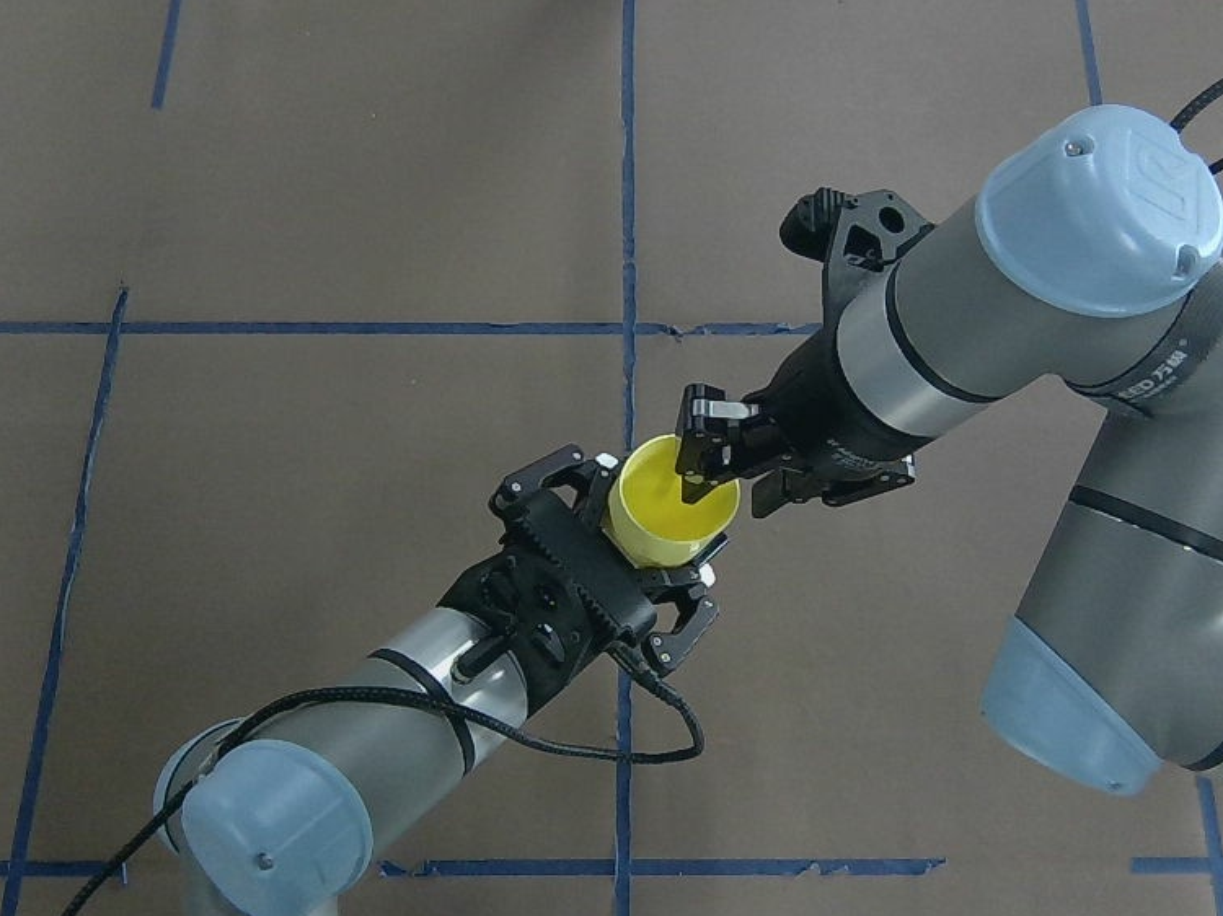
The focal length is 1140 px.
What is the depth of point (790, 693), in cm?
79.6
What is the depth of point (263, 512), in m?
0.84
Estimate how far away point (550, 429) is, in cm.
86.4
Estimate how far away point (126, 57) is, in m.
0.98
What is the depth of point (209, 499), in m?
0.85
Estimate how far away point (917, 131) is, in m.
0.97
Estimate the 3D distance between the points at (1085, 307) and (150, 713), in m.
0.67
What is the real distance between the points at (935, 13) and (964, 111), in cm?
10.7
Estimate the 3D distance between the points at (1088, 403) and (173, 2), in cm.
85.0
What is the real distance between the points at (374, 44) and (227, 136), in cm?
14.9
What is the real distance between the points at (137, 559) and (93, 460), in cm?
9.0
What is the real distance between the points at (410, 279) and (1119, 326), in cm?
61.7
